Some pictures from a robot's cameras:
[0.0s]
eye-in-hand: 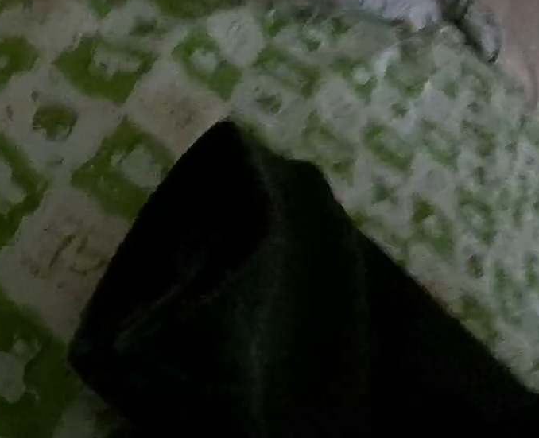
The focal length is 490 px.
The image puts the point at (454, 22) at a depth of 50 cm.
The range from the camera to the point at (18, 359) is 12 cm.
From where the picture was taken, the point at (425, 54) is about 43 cm away.
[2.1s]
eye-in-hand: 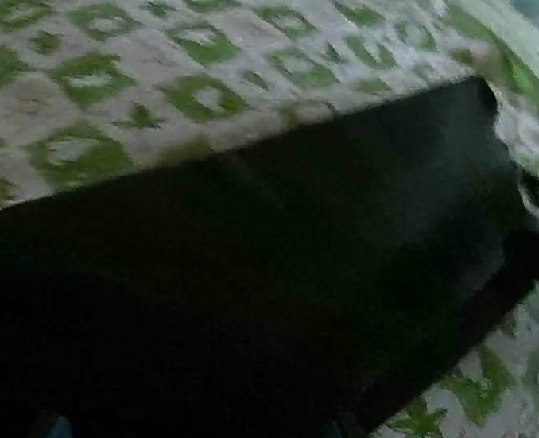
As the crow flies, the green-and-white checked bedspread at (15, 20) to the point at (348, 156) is 22 cm.
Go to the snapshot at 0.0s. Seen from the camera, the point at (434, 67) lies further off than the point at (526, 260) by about 8 cm.
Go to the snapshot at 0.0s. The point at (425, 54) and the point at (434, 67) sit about 2 cm from each other.
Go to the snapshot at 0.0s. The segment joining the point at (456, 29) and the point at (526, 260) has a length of 29 cm.
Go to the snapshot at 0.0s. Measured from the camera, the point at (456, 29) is 50 cm away.
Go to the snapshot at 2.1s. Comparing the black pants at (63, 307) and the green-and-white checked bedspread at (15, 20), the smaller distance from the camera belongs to the black pants.
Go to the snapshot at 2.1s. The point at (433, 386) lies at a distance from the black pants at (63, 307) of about 15 cm.
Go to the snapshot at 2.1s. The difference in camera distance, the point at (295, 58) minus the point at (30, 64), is 5 cm.
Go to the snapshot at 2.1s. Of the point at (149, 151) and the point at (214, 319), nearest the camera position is the point at (214, 319).
